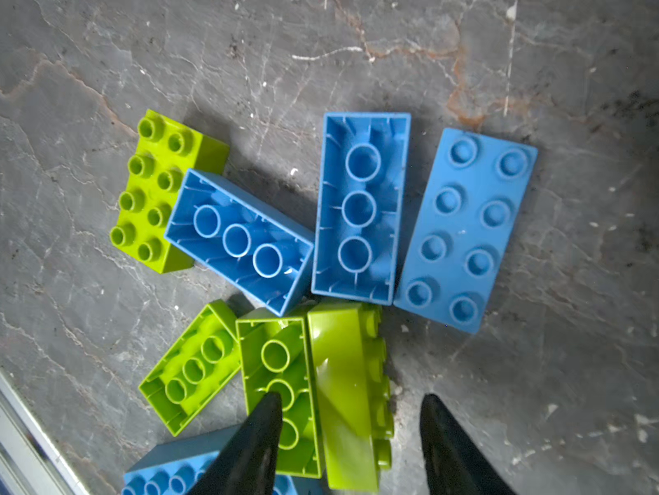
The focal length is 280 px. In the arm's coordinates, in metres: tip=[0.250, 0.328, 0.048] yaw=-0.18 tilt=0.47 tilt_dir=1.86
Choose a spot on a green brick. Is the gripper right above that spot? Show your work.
Green brick: pixel (345, 368)
Spot straight below the gripper: (352, 396)
Gap right in the picture ≈ -0.003 m
Gap up in the picture ≈ 0.010 m
Picture right, in the arm's axes = (cos(yaw), sin(yaw)) = (cos(-0.18), sin(-0.18)) = (0.984, -0.179)
Picture up, in the arm's axes = (-sin(yaw), cos(yaw)) = (0.179, 0.984)
Move = gap right · picture right + gap up · picture up = -0.003 · (0.984, -0.179) + 0.010 · (0.179, 0.984) = (-0.001, 0.010) m
New position = tip + move = (0.250, 0.328) + (-0.001, 0.010) = (0.249, 0.338) m
Length of the move = √((-0.001)² + 0.010²) = 0.010 m
Lined up (within 0.02 m)? 0.010 < 0.02, so yes
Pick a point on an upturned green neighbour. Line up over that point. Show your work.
Upturned green neighbour: pixel (275, 356)
Spot straight below the gripper: (352, 396)
Gap right in the picture ≈ -0.038 m
Gap up in the picture ≈ 0.005 m
Picture right, in the arm's axes = (cos(yaw), sin(yaw)) = (cos(-0.18), sin(-0.18)) = (0.984, -0.179)
Picture up, in the arm's axes = (-sin(yaw), cos(yaw)) = (0.179, 0.984)
Move = gap right · picture right + gap up · picture up = -0.038 · (0.984, -0.179) + 0.005 · (0.179, 0.984) = (-0.036, 0.012) m
New position = tip + move = (0.250, 0.328) + (-0.036, 0.012) = (0.214, 0.340) m
Length of the move = √((-0.036)² + 0.012²) = 0.038 m
Lined up before moving (within 0.02 m)? 0.038 ≥ 0.02, so no
